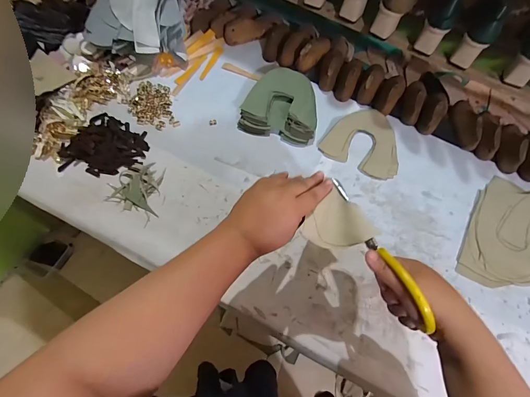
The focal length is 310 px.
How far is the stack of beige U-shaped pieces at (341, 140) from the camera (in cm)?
72.2
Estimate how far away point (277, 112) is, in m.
0.707
